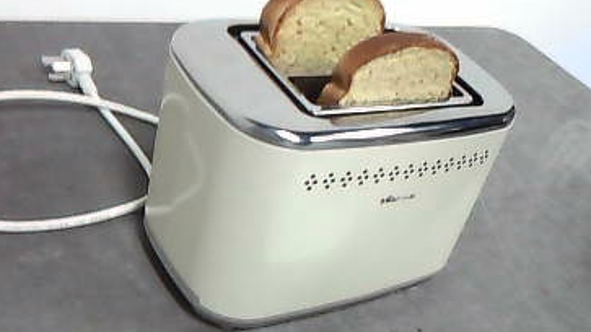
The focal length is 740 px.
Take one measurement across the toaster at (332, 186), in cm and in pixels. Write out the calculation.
Real span ≈ 24.9 cm
Endpoints: (151, 161), (474, 207)
Span in pixels = sqrt((474 - 151)^2 + (207 - 161)^2) = 326 px
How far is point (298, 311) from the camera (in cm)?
55.6
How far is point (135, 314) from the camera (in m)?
0.531
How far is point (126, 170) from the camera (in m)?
0.656
